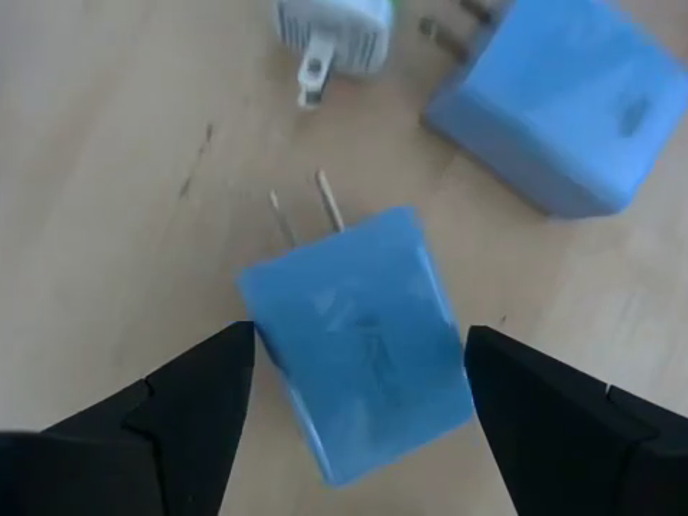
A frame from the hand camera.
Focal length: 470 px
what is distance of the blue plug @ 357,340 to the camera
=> 10.2 centimeters.
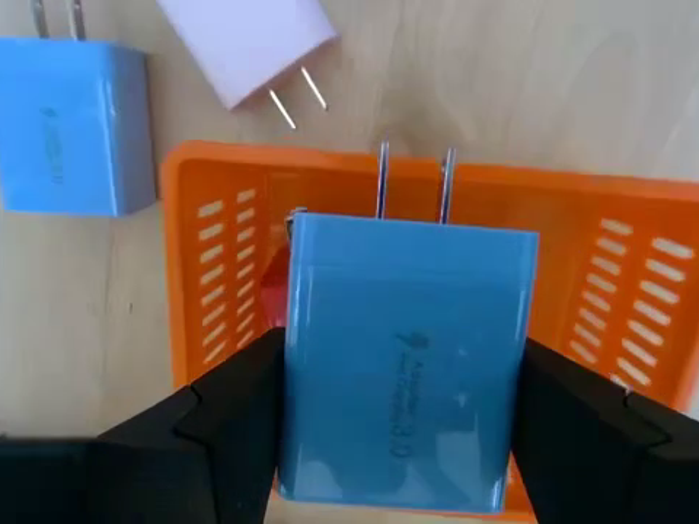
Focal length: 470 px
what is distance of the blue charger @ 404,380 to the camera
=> 8.7 centimeters.
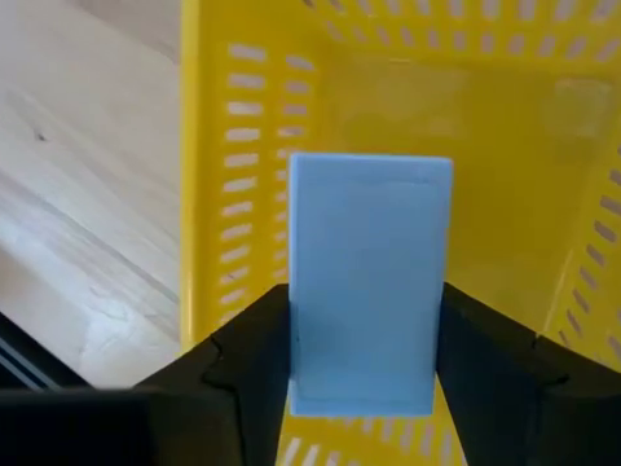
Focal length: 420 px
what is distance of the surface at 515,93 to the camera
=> 11.9 centimeters.
